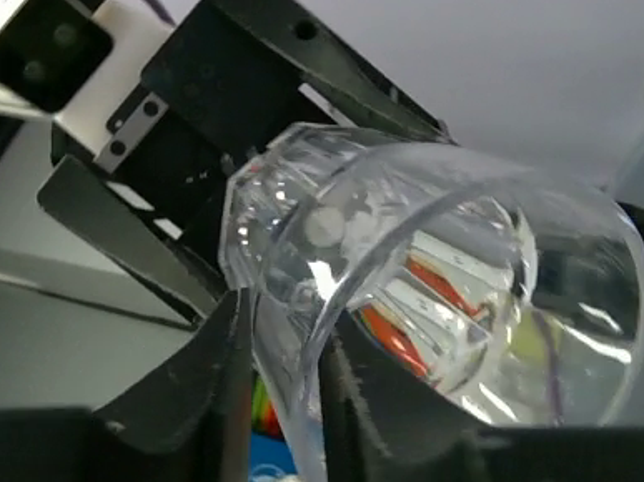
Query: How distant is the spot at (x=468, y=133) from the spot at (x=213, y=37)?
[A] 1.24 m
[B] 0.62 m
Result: B
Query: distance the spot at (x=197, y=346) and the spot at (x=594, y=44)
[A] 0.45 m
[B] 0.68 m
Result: B
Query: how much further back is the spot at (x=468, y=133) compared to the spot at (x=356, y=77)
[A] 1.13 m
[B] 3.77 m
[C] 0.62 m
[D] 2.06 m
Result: C
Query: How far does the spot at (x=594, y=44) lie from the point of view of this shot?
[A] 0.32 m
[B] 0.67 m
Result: B
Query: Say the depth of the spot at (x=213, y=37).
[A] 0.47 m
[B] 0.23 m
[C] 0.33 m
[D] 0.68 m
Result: B
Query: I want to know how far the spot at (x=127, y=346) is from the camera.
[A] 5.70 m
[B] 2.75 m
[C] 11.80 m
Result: B
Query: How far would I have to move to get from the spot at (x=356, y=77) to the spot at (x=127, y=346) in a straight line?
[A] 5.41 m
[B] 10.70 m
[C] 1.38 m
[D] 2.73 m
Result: D
